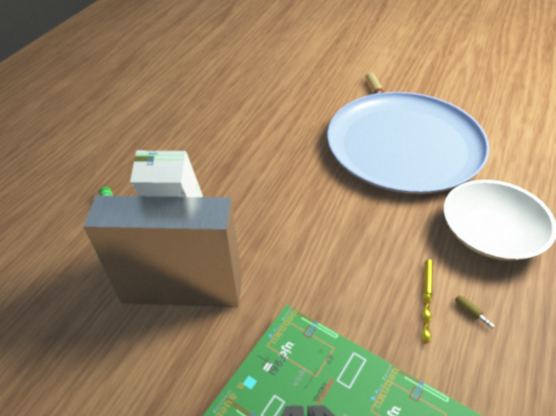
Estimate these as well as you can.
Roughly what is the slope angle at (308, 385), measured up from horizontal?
0 deg
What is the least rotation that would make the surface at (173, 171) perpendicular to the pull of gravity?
17 deg
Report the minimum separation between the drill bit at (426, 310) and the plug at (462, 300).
19 mm
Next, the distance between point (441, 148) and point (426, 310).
231 mm
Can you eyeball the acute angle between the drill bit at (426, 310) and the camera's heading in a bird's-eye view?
14 deg
